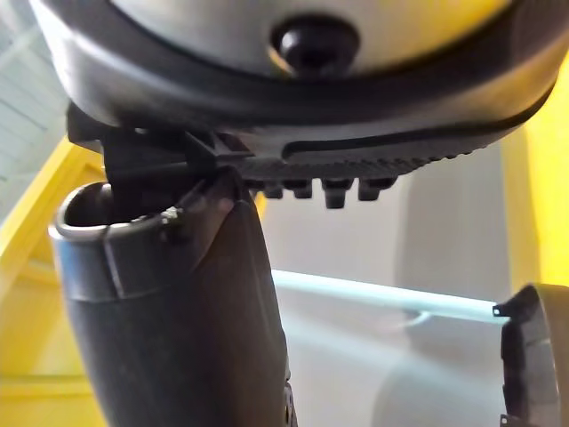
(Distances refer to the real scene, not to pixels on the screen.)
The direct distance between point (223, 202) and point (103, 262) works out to 2.8 centimetres.
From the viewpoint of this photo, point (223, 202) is 6.8 centimetres away.
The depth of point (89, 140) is 6.3 centimetres.
